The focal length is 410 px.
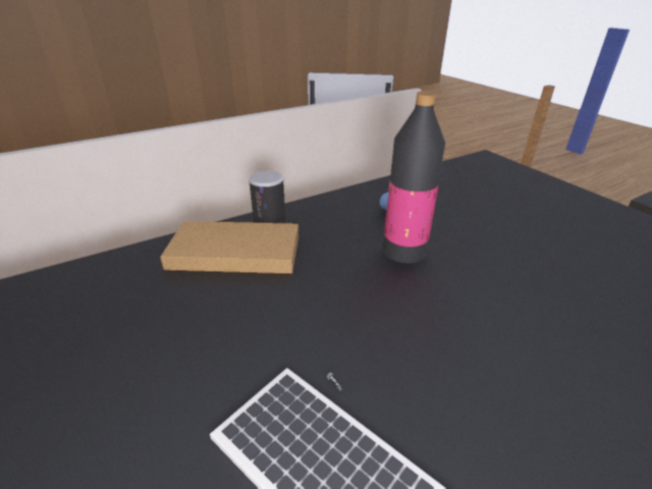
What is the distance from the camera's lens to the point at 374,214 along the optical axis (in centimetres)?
95.6

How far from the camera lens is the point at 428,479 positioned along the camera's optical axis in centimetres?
44.5

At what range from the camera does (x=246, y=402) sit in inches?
21.16

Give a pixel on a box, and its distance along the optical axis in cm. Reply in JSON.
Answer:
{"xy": [232, 247], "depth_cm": 78.4}

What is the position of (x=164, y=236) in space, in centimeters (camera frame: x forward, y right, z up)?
(87.0, -34.6, 1.6)

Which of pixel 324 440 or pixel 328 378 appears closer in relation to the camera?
pixel 324 440

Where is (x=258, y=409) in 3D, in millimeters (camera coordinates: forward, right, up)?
(511, -85, -207)

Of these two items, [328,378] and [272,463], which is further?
[328,378]

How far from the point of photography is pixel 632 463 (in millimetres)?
475

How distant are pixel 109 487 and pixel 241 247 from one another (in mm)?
434

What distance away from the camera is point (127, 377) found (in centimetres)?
57.0

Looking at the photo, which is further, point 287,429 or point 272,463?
point 287,429

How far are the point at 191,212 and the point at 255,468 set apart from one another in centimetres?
93.6

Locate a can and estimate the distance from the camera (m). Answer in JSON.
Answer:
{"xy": [267, 197], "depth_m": 0.851}

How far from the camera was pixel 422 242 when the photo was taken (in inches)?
30.63

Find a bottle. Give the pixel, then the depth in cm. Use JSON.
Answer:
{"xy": [414, 182], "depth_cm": 70.1}

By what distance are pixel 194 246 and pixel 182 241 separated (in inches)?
1.16

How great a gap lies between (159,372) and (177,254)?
25.1cm

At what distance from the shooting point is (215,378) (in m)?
0.569

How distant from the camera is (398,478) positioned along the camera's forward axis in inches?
17.53
